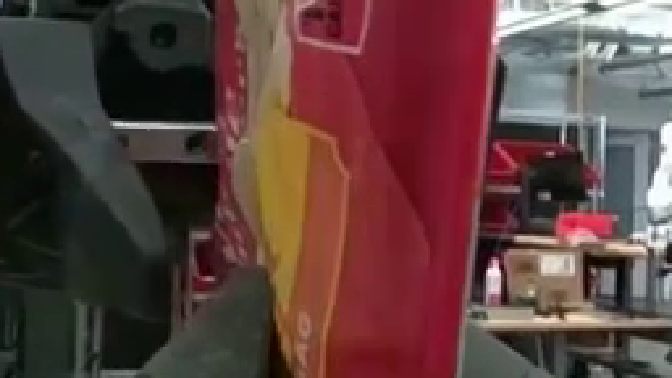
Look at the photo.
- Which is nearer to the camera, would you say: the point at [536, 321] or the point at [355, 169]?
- That would be the point at [355, 169].
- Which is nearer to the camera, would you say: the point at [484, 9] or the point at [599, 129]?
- That would be the point at [484, 9].
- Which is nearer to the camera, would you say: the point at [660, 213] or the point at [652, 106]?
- That would be the point at [660, 213].
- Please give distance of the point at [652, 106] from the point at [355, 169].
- Around 5.61 meters, point to point.
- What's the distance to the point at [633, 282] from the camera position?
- Approximately 3.98 meters.
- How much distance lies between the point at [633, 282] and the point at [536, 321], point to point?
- Just about 0.87 meters.
